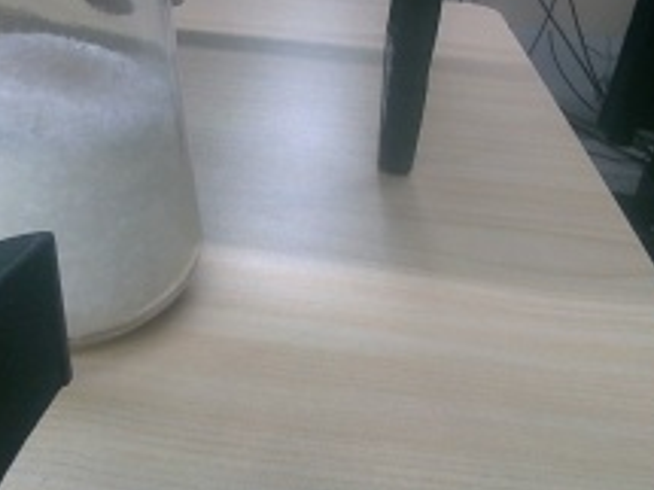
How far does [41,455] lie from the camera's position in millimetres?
139

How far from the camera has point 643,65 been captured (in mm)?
1286

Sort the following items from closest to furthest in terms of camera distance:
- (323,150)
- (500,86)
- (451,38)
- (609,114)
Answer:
(323,150) → (500,86) → (451,38) → (609,114)

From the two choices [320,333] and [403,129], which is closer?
[320,333]

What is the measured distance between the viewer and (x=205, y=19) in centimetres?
42.8

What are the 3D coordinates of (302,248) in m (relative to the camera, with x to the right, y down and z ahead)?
(-0.008, 0.001, 0.212)

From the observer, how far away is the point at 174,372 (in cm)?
16.2

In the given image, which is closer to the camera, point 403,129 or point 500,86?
point 403,129

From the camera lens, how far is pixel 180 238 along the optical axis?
16.4cm

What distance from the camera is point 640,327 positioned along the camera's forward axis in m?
0.191

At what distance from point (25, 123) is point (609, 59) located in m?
1.716

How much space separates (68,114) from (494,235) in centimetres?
14.7

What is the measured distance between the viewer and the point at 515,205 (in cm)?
24.5

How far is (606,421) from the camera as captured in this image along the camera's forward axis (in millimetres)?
160

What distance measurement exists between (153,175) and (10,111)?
3.2 centimetres

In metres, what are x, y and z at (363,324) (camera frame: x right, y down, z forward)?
(0.010, 0.021, 0.183)

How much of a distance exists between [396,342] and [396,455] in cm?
3.6

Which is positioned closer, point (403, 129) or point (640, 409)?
point (640, 409)

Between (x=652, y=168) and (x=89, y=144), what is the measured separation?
143.1 centimetres

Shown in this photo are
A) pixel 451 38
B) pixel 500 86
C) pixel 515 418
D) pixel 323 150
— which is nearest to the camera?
pixel 515 418

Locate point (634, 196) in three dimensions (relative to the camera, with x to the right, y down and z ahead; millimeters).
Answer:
(666, -107, 1437)

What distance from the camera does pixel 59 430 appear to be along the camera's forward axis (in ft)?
0.474
